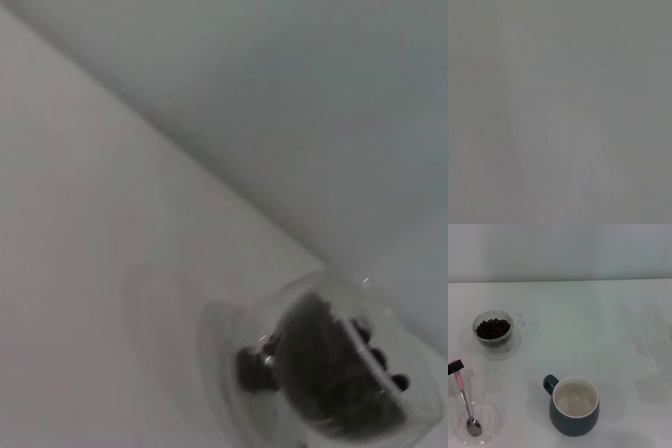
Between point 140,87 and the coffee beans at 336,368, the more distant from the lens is point 140,87.
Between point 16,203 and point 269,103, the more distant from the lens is point 269,103.
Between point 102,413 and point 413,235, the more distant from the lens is point 413,235.
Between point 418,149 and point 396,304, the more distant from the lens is point 396,304.
